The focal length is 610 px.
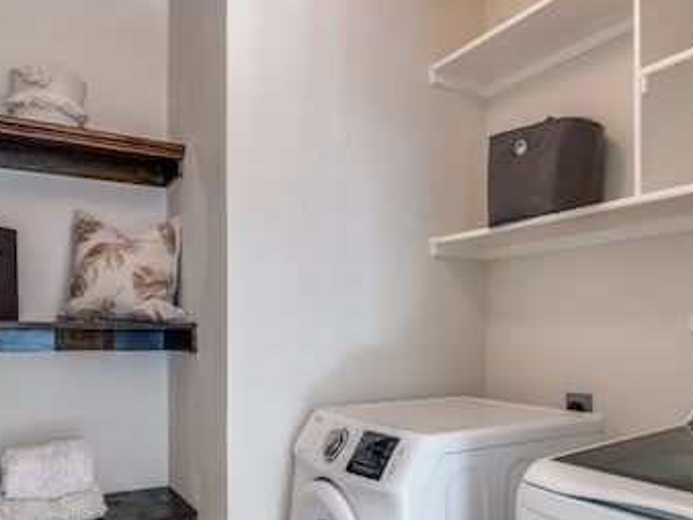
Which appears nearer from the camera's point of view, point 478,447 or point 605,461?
point 605,461

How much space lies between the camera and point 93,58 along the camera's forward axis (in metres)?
2.43

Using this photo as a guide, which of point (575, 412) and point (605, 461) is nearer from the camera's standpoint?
point (605, 461)

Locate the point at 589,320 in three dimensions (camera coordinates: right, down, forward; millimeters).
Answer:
(757, 189, 1807)

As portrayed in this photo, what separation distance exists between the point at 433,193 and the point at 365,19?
0.59 metres

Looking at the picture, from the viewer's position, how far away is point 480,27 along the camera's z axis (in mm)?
2371

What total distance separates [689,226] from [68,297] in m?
1.99

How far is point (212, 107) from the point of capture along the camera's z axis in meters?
1.97

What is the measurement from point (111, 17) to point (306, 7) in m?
0.89

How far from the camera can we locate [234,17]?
74.1 inches

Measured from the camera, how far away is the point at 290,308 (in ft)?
6.01

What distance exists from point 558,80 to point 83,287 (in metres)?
1.68

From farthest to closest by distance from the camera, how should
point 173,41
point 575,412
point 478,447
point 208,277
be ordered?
point 173,41 > point 208,277 > point 575,412 > point 478,447

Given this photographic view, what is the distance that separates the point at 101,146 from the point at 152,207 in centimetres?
39

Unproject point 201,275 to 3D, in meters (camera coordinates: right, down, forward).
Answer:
(-0.44, 0.06, 1.97)

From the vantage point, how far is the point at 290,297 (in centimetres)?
183

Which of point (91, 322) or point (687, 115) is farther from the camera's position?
point (91, 322)

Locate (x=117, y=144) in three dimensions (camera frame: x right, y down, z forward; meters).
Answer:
(-0.72, -0.35, 2.11)

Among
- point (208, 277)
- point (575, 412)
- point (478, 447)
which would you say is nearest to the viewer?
point (478, 447)

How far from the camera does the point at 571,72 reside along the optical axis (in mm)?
1961

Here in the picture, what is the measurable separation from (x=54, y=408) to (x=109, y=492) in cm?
36

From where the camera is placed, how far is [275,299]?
5.94 ft

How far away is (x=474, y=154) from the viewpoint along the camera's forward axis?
226 cm
